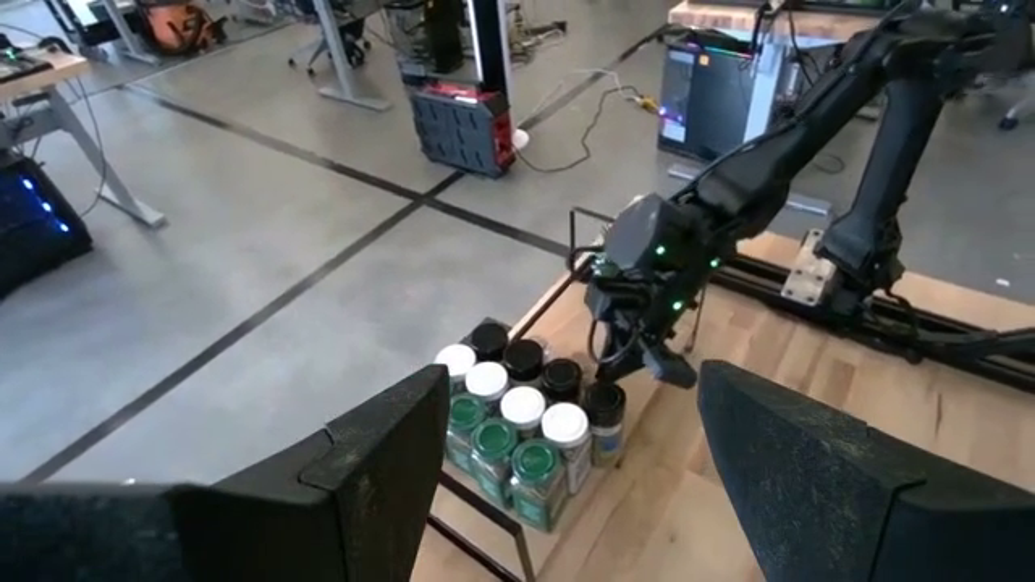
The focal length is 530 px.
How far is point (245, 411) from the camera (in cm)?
172.3
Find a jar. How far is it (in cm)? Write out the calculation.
Location: (537, 482)
Edge pixels: (511, 485), (563, 485)
Size in pixels = 563 - 511 = 52 px
True size: about 5.1 cm
Distance from the camera = focal length * true size / size in pixels = 530 * 5.1 / 52 = 52.0 cm
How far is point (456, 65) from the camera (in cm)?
366.1
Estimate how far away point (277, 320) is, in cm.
203.5
